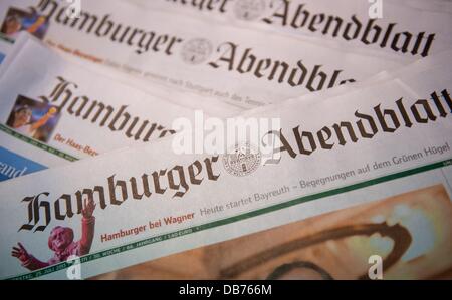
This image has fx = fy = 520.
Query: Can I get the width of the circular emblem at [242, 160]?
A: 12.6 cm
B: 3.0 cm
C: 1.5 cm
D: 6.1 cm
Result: B
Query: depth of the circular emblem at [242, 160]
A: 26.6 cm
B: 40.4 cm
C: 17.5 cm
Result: B
